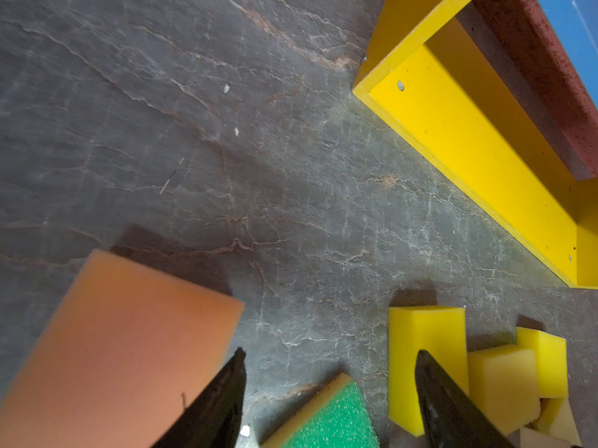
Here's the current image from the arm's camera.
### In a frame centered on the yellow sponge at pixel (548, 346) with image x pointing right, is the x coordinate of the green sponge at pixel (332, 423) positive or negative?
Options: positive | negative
negative

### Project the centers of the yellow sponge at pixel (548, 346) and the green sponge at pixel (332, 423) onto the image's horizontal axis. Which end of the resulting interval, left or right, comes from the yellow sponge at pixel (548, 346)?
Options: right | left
right

